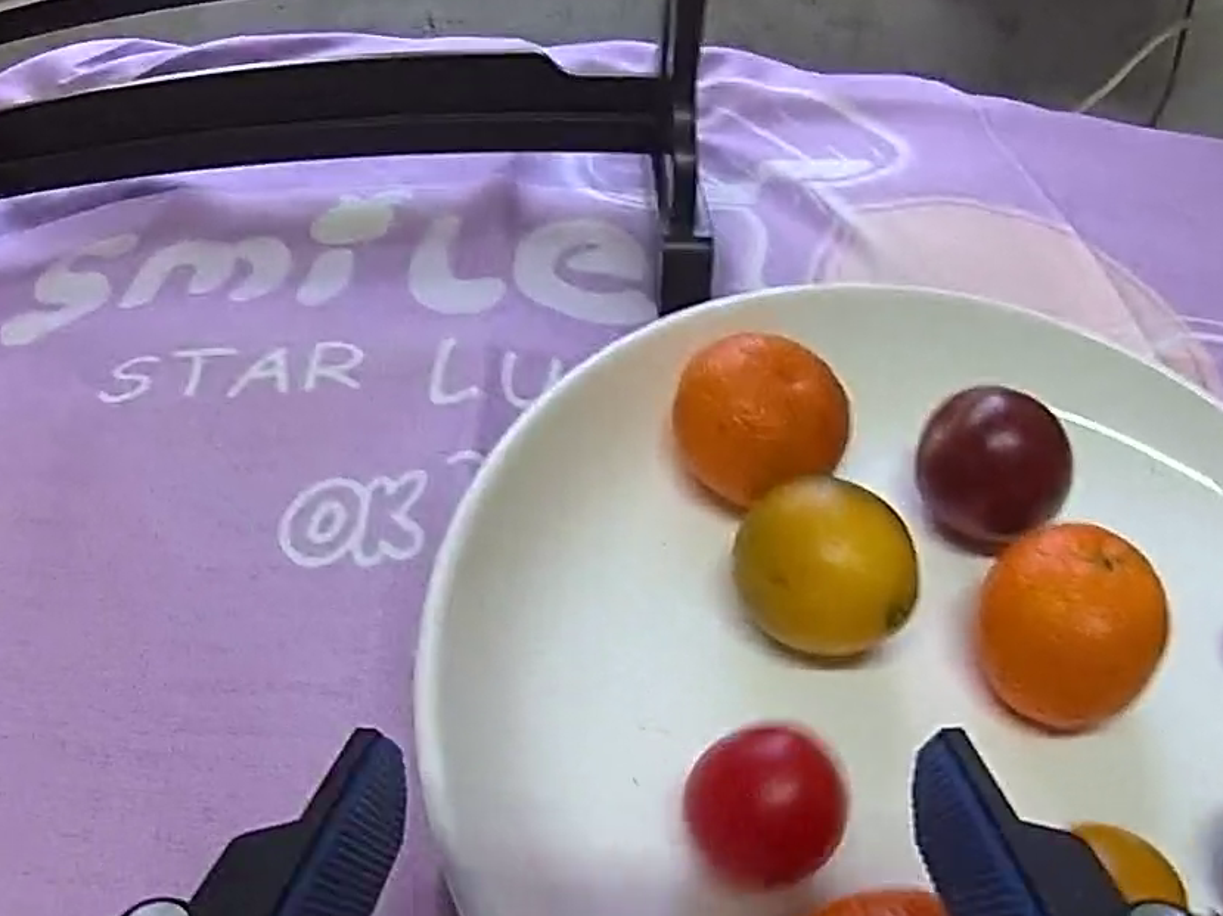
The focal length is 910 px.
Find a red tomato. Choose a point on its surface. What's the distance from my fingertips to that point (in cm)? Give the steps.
Where the fingertips would meet: at (654, 754), depth ~ 13.1 cm
Red tomato: at (763, 806), depth ~ 14.5 cm
Forward = object depth - fingertip depth = 14.5 - 13.1 = 1.4 cm
Right of the fingertips ~ 1.8 cm
Down from the fingertips ~ 1.3 cm
Straight-line distance = sqrt(forward**2 + right**2 + down**2) = sqrt(1.4**2 + 1.8**2 + 1.3**2) = 2.6 cm
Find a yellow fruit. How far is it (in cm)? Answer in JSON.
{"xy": [826, 567], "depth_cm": 17.9}
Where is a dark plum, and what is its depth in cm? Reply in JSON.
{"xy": [992, 463], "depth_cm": 20.6}
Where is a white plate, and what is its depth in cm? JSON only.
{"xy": [583, 640], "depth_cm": 19.2}
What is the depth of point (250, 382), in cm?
24.5
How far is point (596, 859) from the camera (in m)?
0.160
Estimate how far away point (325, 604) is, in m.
0.201
